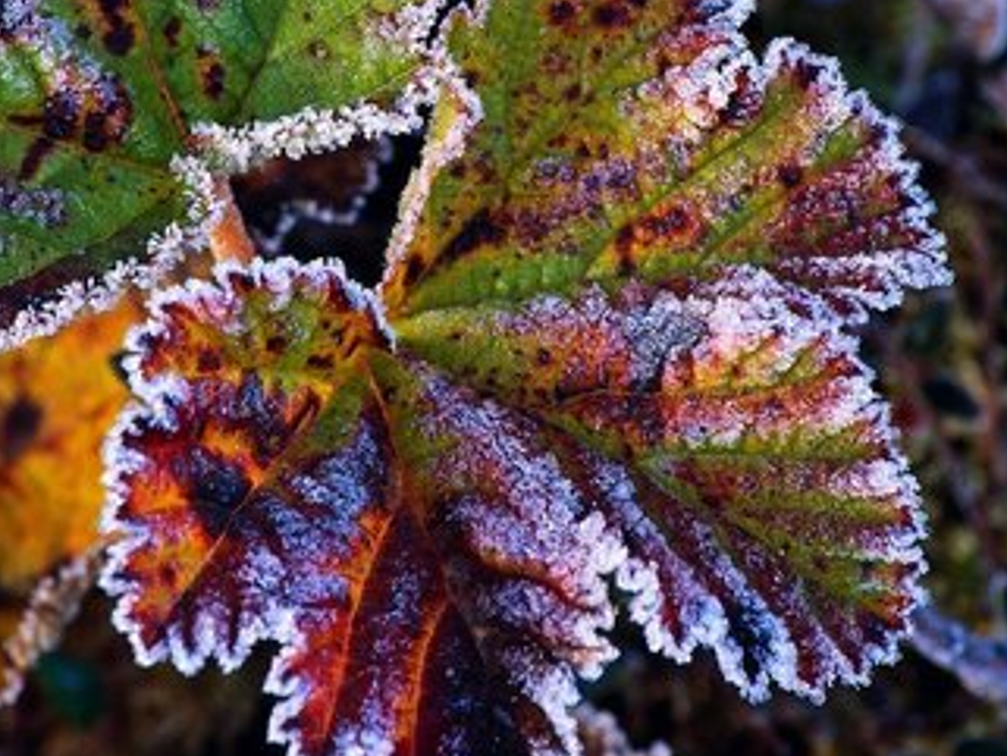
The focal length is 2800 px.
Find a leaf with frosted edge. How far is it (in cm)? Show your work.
Pixel: (544, 403)
Opposite edges: (274, 735), (832, 70)
Apparent span = √((832 − 274)² + (735 − 70)²) = 868 px
Real span ≈ 4.7 cm
Depth = focal length × real span ÷ apparent span = 2800 × 4.7 ÷ 868 = 15.2 cm
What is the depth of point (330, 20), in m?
0.154
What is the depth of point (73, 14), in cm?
15.2
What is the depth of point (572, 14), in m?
0.154
